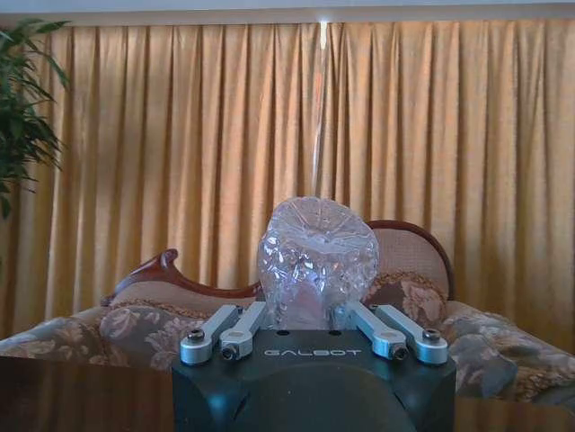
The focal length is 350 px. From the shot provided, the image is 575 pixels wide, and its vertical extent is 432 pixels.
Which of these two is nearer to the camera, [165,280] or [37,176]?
[165,280]

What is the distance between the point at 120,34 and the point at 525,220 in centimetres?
288.5

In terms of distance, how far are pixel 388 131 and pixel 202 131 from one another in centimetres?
120.2

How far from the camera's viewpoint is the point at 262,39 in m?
2.286

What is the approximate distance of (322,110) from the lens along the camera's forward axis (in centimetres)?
223.3

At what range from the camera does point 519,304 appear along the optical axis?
2096 millimetres

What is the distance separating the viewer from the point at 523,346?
0.957 metres

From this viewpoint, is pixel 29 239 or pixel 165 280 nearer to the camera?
pixel 165 280

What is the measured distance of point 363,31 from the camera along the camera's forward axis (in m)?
2.256

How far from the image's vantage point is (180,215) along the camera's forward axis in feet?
7.556

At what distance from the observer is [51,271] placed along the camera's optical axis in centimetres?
234.3

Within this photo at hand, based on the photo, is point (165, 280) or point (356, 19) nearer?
point (165, 280)

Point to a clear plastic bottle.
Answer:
[316, 261]

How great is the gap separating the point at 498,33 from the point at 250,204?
1.893m

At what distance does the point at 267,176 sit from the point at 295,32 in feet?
3.121

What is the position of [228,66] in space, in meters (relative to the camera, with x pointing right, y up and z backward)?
(-0.361, 1.000, -2.304)

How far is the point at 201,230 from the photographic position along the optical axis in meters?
2.299

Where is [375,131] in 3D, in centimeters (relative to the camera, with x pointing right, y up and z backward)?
(58.9, 55.0, -223.6)
